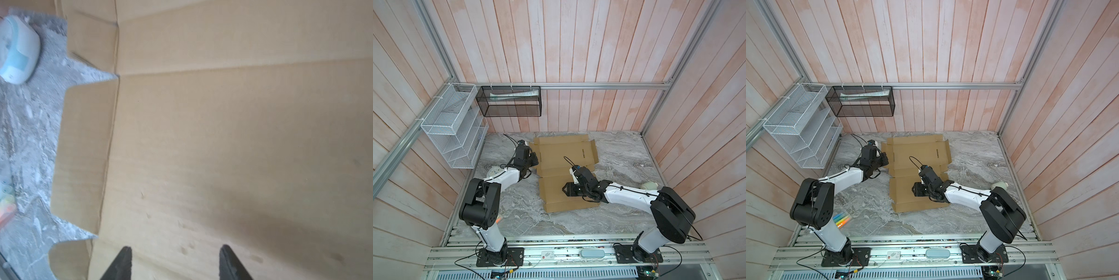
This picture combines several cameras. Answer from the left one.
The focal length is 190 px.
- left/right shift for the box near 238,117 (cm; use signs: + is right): 5.3
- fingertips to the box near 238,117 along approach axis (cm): 8.1
